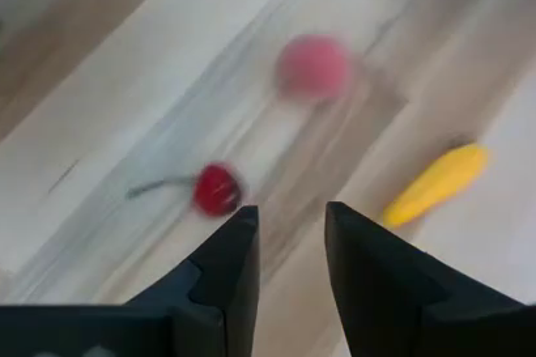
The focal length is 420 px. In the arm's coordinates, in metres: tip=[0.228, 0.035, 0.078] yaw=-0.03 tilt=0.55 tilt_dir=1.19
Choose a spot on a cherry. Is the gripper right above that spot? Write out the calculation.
Cherry: pixel (215, 188)
Spot straight below the gripper: (233, 221)
Gap right in the picture ≈ -0.008 m
Gap up in the picture ≈ 0.015 m
Picture right, in the arm's axes = (cos(yaw), sin(yaw)) = (cos(-0.03), sin(-0.03)) = (1.000, -0.030)
Picture up, in the arm's axes = (-sin(yaw), cos(yaw)) = (0.030, 1.000)
Move = gap right * picture right + gap up * picture up = -0.008 * (1.000, -0.030) + 0.015 * (0.030, 1.000) = (-0.008, 0.015) m
Goal = tip + move = (0.228, 0.035) + (-0.008, 0.015) = (0.220, 0.050) m
Distance to move = sqrt((-0.008)^2 + 0.015^2) = 0.017 m
Lined up (within 0.02 m)? 0.017 < 0.02, so yes
